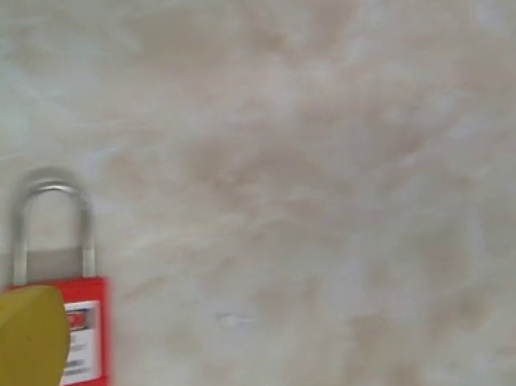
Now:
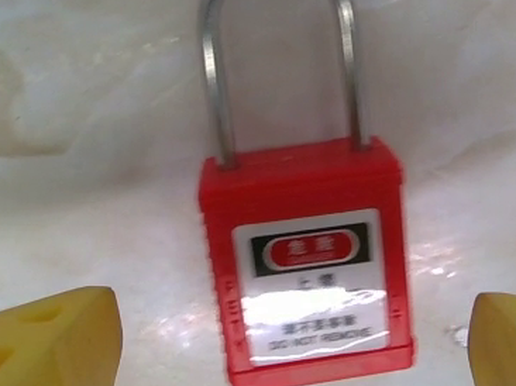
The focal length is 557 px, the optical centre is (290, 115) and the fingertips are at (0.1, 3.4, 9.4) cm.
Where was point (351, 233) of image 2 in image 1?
[83, 313]
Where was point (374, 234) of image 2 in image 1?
[96, 314]
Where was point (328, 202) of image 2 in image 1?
[74, 296]
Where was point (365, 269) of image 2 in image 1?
[90, 333]
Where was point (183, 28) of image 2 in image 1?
[3, 217]
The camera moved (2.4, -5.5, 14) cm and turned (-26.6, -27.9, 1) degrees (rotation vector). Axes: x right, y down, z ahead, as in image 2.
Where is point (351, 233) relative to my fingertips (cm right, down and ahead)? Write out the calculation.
Match in image 1: (83, 313)
Lens distortion: small
With the camera's turn undone = (83, 313) rotated by (26.6, 27.9, -1) degrees = (372, 39)
Disparity in y = 39 - 233 = -194 px
Pixels from centre = 39 - 115 = -76 px
Depth = (focal length * move down - pixels from centre * move ahead) / disparity = (557 * (-5.5) - (-76) * 14) / (-194) = (-3063.5 - (-1064)) / (-194) = -1999.5 / (-194) = 10.3 cm
Right of the camera = (x - centre x) * depth / focal length = (351 - 290) * 10.3 / 557 = 1.1 cm
Down from the camera = (y - centre y) * depth / focal length = (233 - 115) * 10.3 / 557 = 2.2 cm
From the fingertips = (right, down, depth) - fingertips = (1.1, 2.2, 10.3) - (0.1, 3.4, 9.4) = (1.0, -1.2, 0.9) cm
Between the fingers? maybe
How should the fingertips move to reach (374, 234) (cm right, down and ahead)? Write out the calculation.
Match in image 1: (96, 314)
Lens distortion: small
With the camera's turn undone = (96, 314) rotated by (26.6, 27.9, -1) degrees = (383, 40)
Disparity in y = 40 - 234 = -194 px
Pixels from centre = 40 - 115 = -75 px
Depth = (focal length * move down - pixels from centre * move ahead) / disparity = (557 * (-5.5) - (-75) * 14) / (-194) = (-3063.5 - (-1050)) / (-194) = -2013.5 / (-194) = 10.4 cm
Right of the camera = (x - centre x) * depth / focal length = (374 - 290) * 10.4 / 557 = 1.6 cm
Down from the camera = (y - centre y) * depth / focal length = (234 - 115) * 10.4 / 557 = 2.2 cm
From the fingertips = (right, down, depth) - fingertips = (1.6, 2.2, 10.4) - (0.1, 3.4, 9.4) = (1.5, -1.2, 1.0) cm
Between the fingers? maybe
